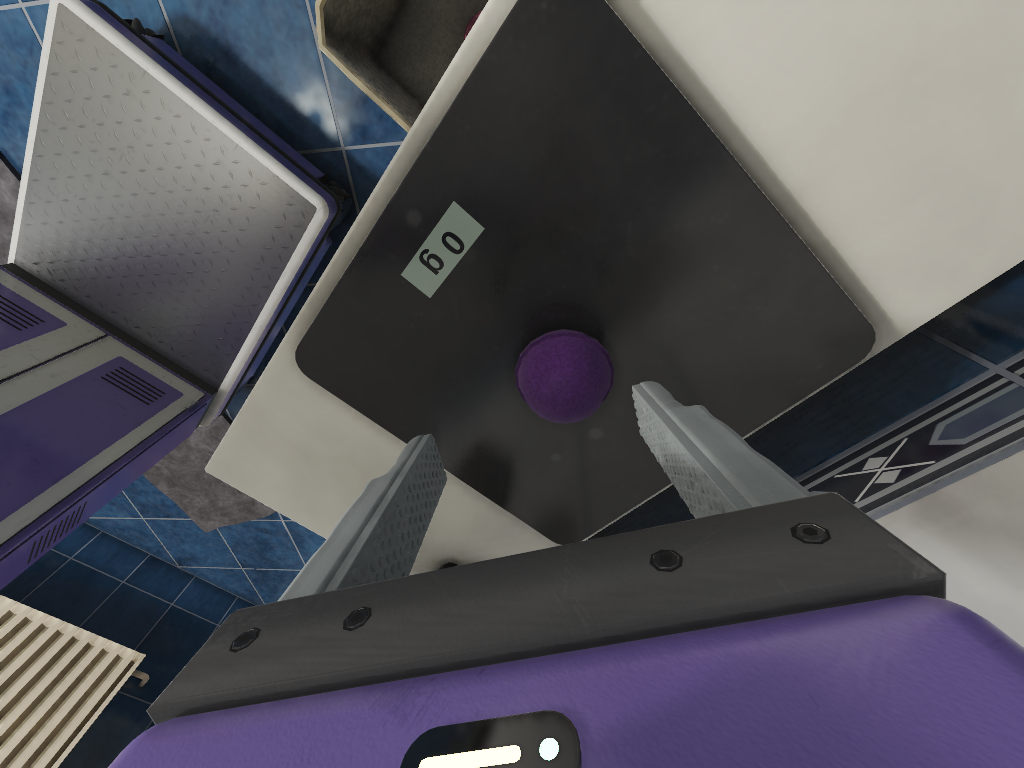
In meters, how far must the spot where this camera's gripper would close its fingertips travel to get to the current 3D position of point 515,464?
0.173

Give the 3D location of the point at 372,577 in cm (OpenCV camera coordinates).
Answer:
(-3.7, 5.2, 11.1)

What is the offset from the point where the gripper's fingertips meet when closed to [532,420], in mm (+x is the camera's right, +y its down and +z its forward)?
(6, 6, 142)

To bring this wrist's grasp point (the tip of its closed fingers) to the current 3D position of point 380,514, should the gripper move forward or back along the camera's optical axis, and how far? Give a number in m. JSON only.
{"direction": "back", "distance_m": 0.059}

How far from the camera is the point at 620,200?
0.792 ft

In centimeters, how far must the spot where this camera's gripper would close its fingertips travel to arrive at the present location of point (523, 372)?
8.1

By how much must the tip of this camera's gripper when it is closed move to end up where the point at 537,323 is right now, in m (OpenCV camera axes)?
(0.007, -0.064, 0.100)

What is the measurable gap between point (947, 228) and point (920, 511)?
0.186 m

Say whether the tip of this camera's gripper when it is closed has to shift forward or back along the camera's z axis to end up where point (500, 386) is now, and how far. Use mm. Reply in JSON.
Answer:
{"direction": "forward", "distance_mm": 129}

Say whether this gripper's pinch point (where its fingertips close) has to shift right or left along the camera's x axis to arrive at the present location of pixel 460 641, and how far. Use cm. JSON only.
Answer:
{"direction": "left", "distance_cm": 1.8}

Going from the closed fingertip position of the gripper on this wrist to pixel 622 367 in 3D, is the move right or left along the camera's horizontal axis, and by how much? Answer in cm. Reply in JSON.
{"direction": "right", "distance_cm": 6.8}

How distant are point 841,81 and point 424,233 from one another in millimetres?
246

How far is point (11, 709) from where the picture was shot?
4.024 feet

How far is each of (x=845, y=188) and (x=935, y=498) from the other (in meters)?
0.217

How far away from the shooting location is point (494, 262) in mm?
266

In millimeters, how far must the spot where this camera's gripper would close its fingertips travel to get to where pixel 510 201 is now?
146

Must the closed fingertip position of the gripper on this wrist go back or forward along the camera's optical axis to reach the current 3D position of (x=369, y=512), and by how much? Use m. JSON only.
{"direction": "back", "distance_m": 0.058}

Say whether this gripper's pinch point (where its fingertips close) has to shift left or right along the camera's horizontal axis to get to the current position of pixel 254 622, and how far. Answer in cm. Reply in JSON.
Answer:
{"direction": "left", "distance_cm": 5.7}

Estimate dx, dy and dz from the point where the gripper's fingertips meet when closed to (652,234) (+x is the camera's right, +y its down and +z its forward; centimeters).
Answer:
(7.4, -11.2, 6.5)

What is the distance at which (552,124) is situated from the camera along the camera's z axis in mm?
226
